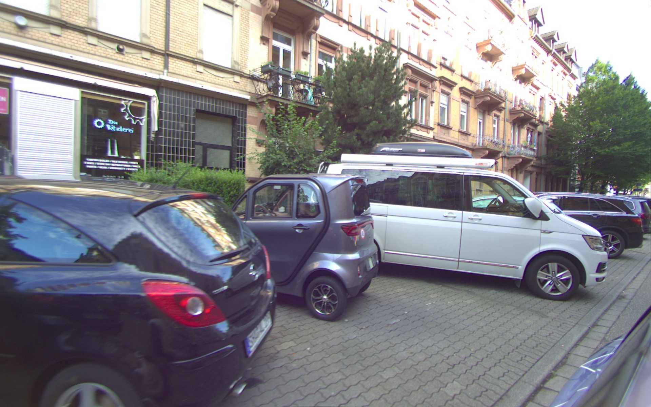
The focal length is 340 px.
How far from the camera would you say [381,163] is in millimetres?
5923

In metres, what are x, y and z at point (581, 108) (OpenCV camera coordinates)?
(22.48, -7.60, 29.09)

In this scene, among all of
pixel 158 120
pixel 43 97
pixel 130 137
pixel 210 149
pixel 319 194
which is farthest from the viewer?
pixel 130 137

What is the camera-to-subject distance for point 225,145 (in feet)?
39.0

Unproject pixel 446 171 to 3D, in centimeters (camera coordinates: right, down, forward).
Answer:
(206, -44, 553)

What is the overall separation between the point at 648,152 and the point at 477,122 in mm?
16012

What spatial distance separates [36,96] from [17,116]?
65 centimetres

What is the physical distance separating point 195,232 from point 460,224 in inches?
172

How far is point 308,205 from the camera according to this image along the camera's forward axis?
4.34 m

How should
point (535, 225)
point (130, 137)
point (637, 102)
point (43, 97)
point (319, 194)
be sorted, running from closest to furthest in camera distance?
point (319, 194) → point (535, 225) → point (43, 97) → point (130, 137) → point (637, 102)

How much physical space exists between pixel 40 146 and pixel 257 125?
634 cm

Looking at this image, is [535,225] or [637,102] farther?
[637,102]

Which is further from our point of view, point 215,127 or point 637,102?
point 637,102

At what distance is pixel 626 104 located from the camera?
2713 cm

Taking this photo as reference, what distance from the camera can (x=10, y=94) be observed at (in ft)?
27.0

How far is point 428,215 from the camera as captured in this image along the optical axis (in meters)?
5.55

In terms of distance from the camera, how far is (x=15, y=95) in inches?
321

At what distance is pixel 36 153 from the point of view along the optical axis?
8.46 meters

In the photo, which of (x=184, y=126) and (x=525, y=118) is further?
(x=525, y=118)

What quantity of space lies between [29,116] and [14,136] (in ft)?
1.93

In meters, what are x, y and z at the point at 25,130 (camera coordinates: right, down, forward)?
(-7.31, -1.65, 8.32)

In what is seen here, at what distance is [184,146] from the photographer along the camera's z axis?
10.7 m

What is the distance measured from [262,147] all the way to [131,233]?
1015cm
